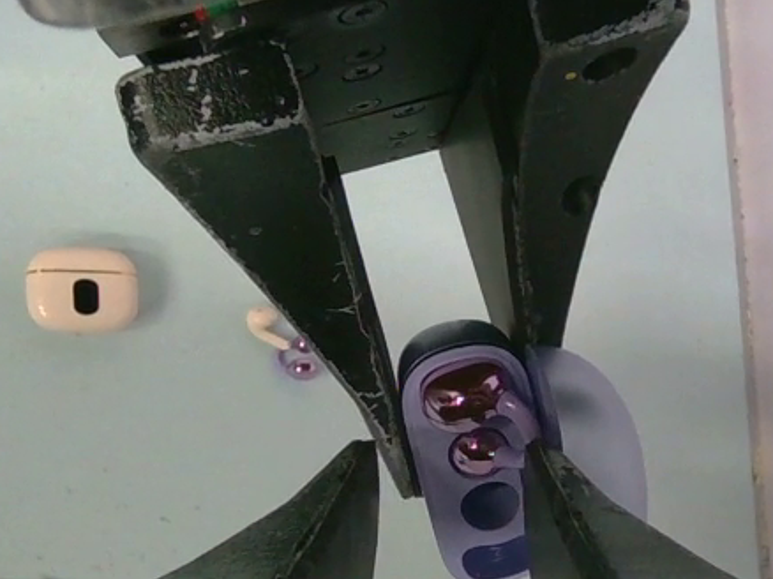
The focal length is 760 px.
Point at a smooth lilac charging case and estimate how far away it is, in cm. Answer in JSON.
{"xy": [569, 408], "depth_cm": 15.0}
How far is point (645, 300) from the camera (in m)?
0.623
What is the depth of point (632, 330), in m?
0.612
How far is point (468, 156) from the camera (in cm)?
14.6
